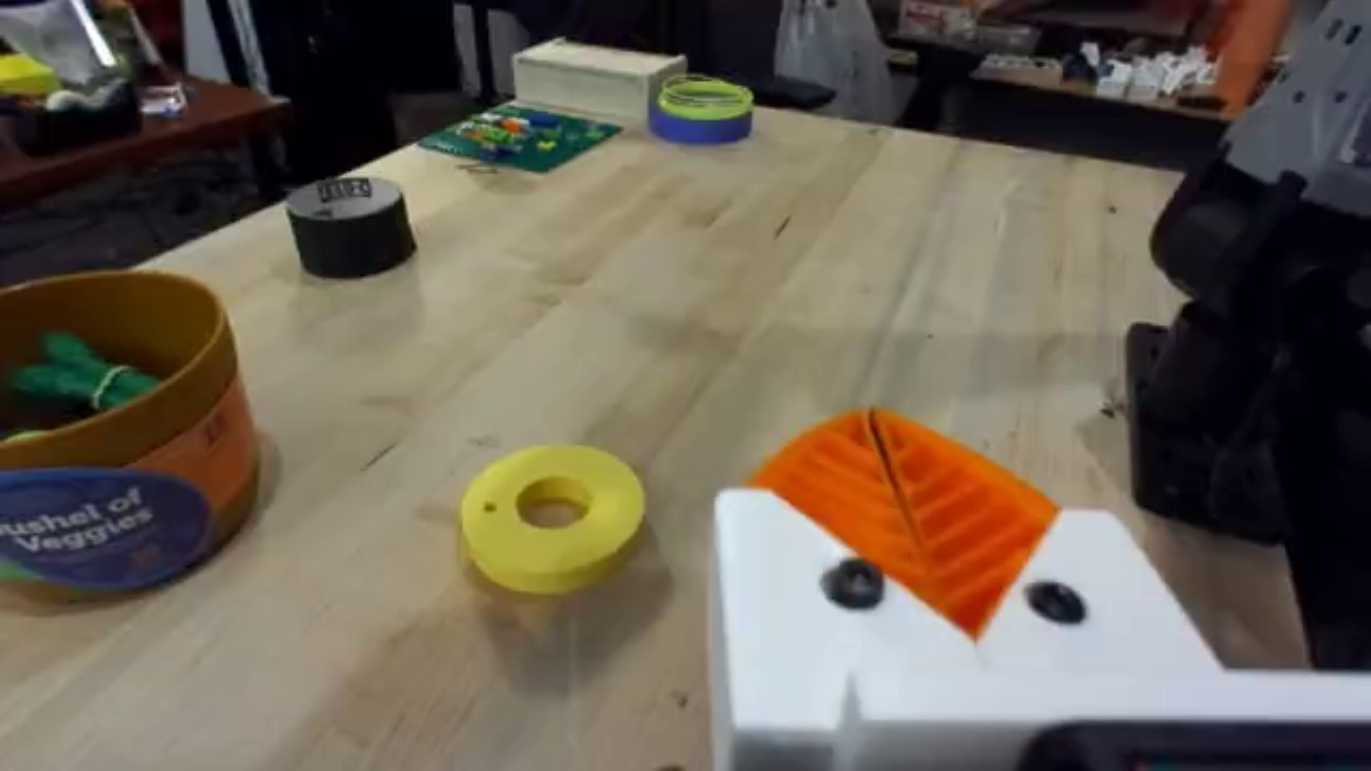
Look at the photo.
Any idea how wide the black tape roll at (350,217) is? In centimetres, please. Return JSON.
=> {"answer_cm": 8.2}
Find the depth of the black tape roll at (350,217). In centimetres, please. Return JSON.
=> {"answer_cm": 57.2}
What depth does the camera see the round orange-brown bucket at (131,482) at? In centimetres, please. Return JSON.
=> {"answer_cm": 31.1}
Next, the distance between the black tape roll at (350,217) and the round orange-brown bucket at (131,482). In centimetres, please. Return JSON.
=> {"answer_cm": 31.0}
